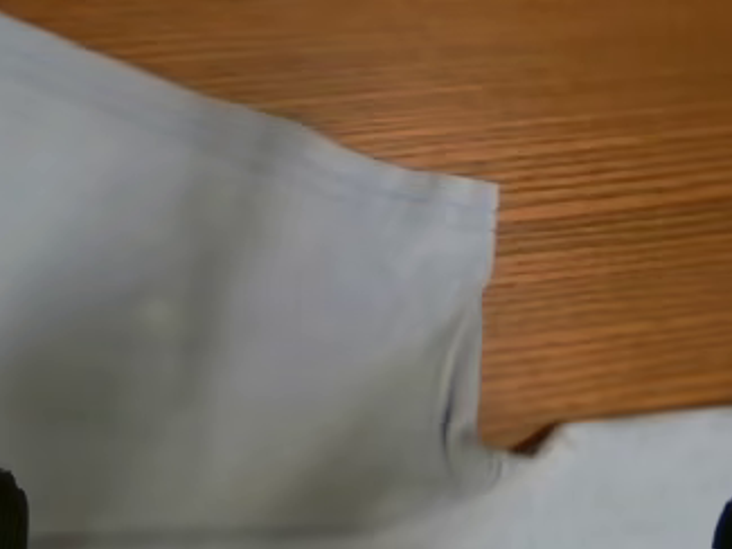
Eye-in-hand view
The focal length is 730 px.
In the gripper's forward direction, the gap from the tips to the fabric near 127,298 measures 12.4 cm.
The fabric near 127,298 is positioned to the gripper's left.
